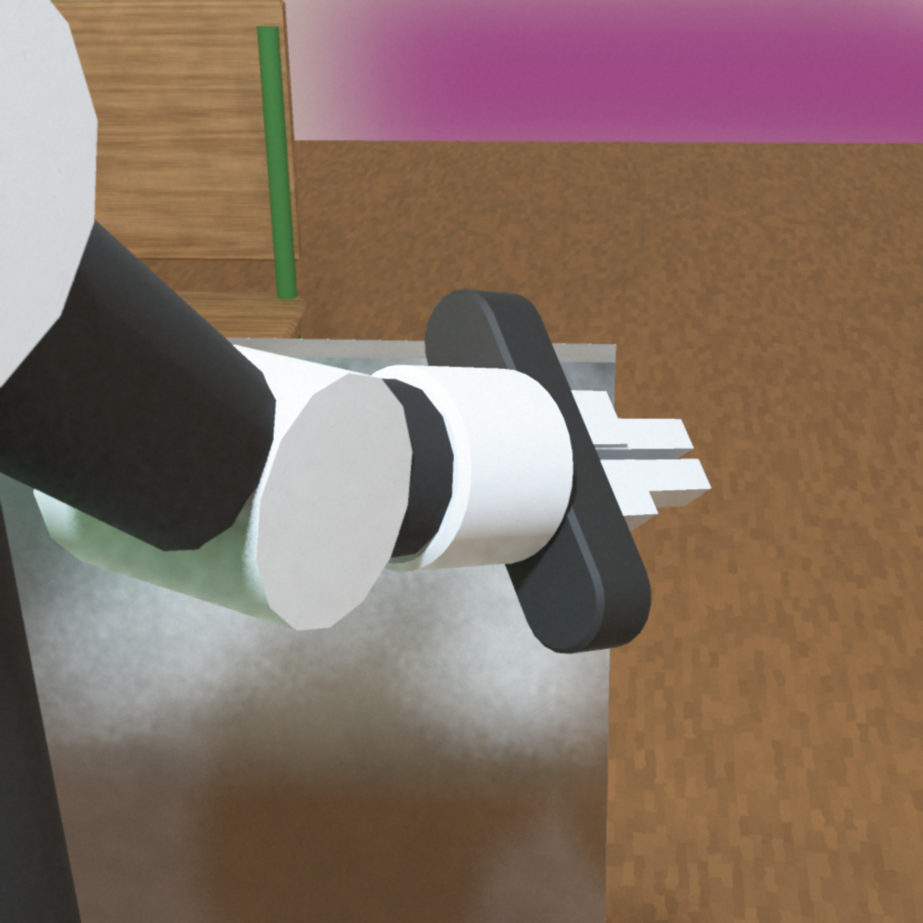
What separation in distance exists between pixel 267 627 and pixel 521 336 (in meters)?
0.21

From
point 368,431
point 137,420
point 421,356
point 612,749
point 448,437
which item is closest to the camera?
point 137,420

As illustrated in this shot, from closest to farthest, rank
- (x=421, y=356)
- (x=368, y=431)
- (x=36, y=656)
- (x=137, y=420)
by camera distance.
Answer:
(x=137, y=420)
(x=368, y=431)
(x=421, y=356)
(x=36, y=656)

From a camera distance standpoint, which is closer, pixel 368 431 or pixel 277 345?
pixel 368 431

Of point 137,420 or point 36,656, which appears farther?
point 36,656

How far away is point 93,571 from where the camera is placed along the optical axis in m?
0.75

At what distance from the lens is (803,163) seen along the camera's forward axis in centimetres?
443.3

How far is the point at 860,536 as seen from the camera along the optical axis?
255.7 cm

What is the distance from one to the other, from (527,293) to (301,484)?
3116 mm

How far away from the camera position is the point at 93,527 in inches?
19.94

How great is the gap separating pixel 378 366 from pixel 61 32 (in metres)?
0.41

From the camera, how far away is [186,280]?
3.70m

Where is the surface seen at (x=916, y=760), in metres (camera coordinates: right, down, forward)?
(0.558, 0.367, 2.038)

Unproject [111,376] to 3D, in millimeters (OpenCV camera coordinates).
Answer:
(-77, -19, 366)

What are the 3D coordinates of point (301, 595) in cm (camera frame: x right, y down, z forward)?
(-4.8, 4.0, 49.5)

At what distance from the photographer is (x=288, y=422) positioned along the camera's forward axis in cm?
47.3

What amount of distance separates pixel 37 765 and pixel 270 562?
5.71 inches

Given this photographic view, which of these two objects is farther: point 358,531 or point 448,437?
point 448,437

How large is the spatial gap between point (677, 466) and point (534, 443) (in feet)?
0.37

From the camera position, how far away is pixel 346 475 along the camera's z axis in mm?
502

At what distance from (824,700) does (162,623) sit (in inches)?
60.81

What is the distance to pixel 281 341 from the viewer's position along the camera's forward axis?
27.98 inches

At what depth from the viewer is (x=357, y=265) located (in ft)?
12.36
